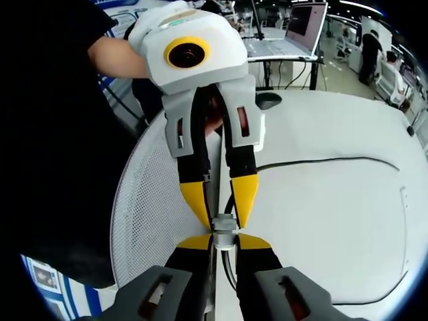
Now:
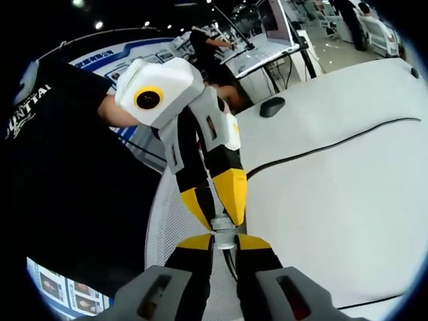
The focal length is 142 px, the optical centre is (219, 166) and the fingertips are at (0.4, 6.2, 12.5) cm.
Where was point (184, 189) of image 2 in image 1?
[188, 180]
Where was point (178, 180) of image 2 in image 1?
[179, 166]
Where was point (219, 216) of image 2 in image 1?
[224, 217]
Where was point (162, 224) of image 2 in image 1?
[132, 200]
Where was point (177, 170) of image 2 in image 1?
[182, 154]
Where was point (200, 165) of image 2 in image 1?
[204, 153]
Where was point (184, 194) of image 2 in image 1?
[186, 185]
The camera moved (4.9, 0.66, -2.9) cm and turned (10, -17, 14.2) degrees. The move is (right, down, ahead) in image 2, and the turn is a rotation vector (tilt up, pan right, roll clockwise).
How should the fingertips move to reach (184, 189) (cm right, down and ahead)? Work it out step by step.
In image 1: (188, 180)
Lens distortion: small
Without the rotation = (188, 180) rotated by (-10, 17, -14.2) degrees = (238, 207)
Disparity in x = 238 − 184 = 54 px
Pixels from centre = 238 − 219 = 19 px
Depth = (focal length × move right − pixels from centre × move ahead) / disparity = (142 × 4.9 − 19 × (-2.9)) / 54 = (695.8 − (-55.1)) / 54 = 750.9 / 54 = 13.9 cm
Right of the camera ≈ -3.5 cm
Down from the camera ≈ 2.4 cm
Offset = (right, down, depth) − fingertips = (-3.5, 2.4, 13.9) − (0.4, 6.2, 12.5) = (-3.9, -3.8, 1.4) cm
If I closed now, would that point be between the fingertips? no
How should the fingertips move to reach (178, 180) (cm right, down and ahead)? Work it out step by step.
In image 1: (179, 166)
Lens distortion: small
Without the rotation = (179, 166) rotated by (-10, 17, -14.2) degrees = (226, 195)
Disparity in x = 226 − 178 = 48 px
Pixels from centre = 226 − 219 = 7 px
Depth = (focal length × move right − pixels from centre × move ahead) / disparity = (142 × 4.9 − 7 × (-2.9)) / 48 = (695.8 − (-20.3)) / 48 = 716.1 / 48 = 14.9 cm
Right of the camera ≈ -4.5 cm
Down from the camera ≈ 1.5 cm
Offset = (right, down, depth) − fingertips = (-4.5, 1.5, 14.9) − (0.4, 6.2, 12.5) = (-4.9, -4.7, 2.4) cm
If I closed now, would that point be between the fingertips? no
